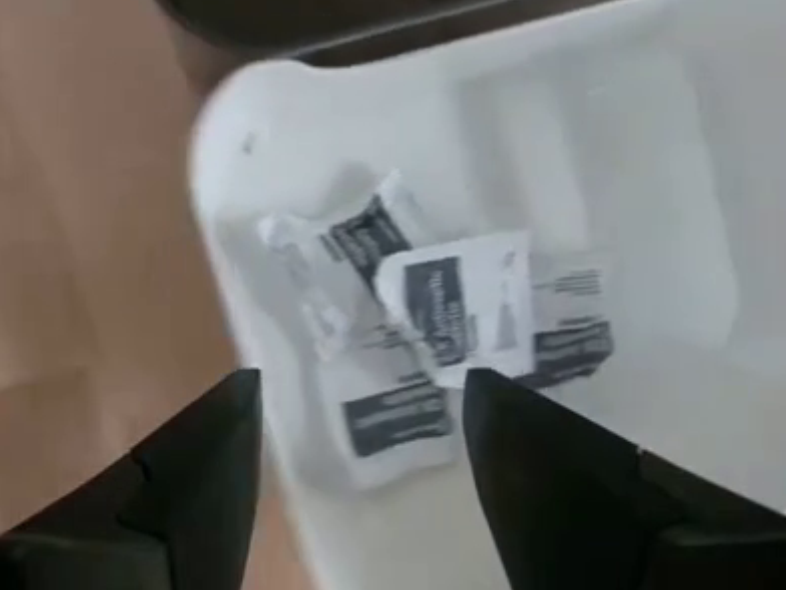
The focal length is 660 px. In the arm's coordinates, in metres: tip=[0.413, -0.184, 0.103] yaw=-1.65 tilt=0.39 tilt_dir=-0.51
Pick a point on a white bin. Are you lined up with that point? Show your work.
White bin: at (662, 322)
Where the gripper would land: (291, 337)
Gap right in the picture: about 0.135 m
Gap up in the picture: about 0.005 m
Picture right, in the arm's axes = (cos(yaw), sin(yaw)) = (cos(-1.65), sin(-1.65)) = (-0.079, -0.997)
Picture up, in the arm's axes = (-sin(yaw), cos(yaw)) = (0.997, -0.079)
Move = gap right * picture right + gap up * picture up = 0.135 * (-0.079, -0.997) + 0.005 * (0.997, -0.079) = (-0.006, -0.135) m
New position = tip + move = (0.413, -0.184) + (-0.006, -0.135) = (0.407, -0.319) m
Length of the move = sqrt((-0.006)^2 + (-0.135)^2) = 0.135 m
Lined up (within 0.02 m)? 0.135 >= 0.02, so no
